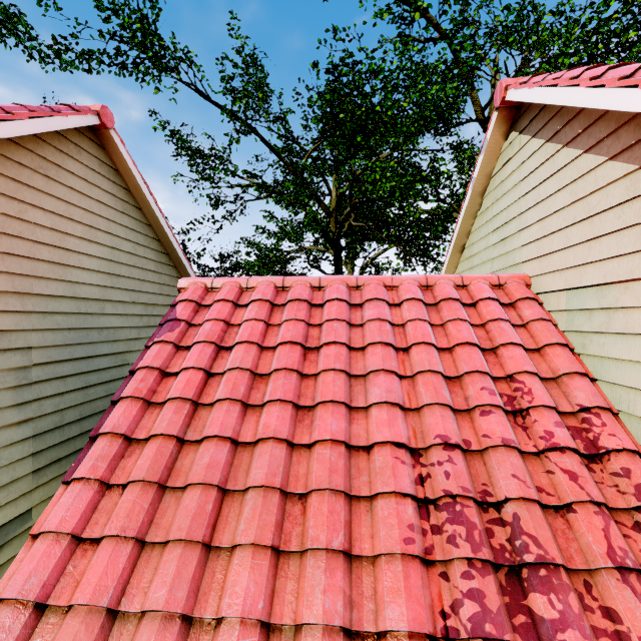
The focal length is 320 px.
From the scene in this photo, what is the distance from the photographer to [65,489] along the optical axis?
2.94 m

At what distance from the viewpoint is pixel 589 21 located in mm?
11375

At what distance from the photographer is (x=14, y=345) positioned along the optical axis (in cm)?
427

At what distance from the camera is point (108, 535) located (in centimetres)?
256

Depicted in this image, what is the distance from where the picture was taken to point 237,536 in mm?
2523

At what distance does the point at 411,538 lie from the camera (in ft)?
7.98

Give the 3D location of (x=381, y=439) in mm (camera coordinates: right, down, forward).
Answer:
(566, 1109, 2996)

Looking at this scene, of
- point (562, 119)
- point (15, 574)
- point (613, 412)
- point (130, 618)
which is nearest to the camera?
point (130, 618)

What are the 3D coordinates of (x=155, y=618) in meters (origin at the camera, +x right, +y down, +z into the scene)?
(-1.13, 2.04, 2.20)

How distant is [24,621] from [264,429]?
2.05 meters

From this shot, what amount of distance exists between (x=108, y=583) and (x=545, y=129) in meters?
6.68

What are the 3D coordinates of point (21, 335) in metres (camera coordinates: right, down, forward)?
(-4.08, 0.20, 4.37)

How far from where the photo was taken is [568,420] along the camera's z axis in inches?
123

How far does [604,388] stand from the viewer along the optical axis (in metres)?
3.31

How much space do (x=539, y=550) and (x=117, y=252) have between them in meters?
7.34

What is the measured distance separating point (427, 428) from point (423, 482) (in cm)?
49

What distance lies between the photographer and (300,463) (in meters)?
2.98

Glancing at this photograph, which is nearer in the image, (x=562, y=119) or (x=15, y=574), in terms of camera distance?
(x=15, y=574)

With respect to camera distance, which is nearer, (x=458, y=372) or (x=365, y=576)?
(x=365, y=576)

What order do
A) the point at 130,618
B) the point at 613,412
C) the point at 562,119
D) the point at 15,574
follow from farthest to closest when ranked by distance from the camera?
the point at 562,119
the point at 613,412
the point at 15,574
the point at 130,618

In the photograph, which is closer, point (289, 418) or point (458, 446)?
point (458, 446)

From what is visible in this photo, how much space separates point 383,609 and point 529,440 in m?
1.93

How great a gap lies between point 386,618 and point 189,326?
3.74 m
